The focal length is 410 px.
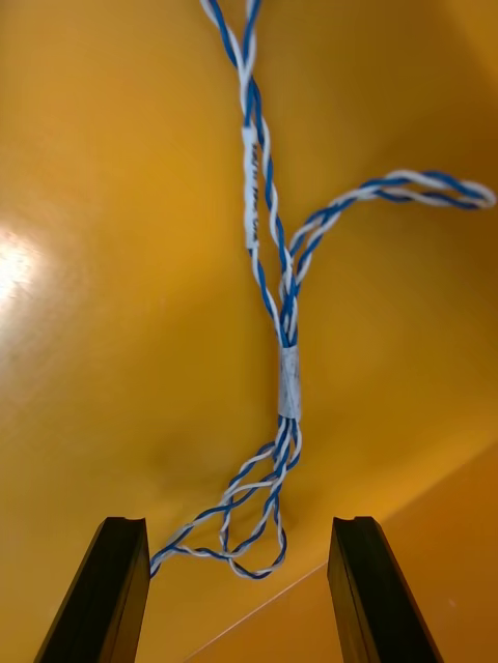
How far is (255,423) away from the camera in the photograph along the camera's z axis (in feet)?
0.37

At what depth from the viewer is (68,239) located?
87mm

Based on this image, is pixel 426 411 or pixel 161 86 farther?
pixel 426 411

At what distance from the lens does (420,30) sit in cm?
7.6

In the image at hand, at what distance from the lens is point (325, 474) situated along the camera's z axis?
0.402 ft

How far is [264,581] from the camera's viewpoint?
0.467 ft

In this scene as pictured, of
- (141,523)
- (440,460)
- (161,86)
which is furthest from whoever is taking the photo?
(440,460)

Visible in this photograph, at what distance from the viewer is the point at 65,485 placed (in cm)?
11.6

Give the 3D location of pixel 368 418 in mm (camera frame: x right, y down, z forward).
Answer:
(36, 24, 115)

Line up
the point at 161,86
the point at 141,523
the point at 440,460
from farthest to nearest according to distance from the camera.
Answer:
the point at 440,460 → the point at 141,523 → the point at 161,86

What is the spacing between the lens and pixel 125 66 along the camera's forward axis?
2.95 inches

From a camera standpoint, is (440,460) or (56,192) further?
(440,460)

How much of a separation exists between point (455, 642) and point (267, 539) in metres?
0.06

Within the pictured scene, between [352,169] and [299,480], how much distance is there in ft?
0.29

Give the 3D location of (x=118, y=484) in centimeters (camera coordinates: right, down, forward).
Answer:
(-3.5, 4.4, 11.8)

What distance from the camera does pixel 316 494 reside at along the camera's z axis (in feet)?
0.41

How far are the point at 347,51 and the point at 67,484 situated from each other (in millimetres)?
126

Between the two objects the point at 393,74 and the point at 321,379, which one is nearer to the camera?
the point at 393,74

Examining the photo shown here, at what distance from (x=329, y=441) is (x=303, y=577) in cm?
6.1

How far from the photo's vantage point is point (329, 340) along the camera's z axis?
0.10m

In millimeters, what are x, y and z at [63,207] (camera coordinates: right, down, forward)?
(-36, -26, 84)

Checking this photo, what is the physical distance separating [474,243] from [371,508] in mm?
86

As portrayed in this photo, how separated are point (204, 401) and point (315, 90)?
2.97 inches
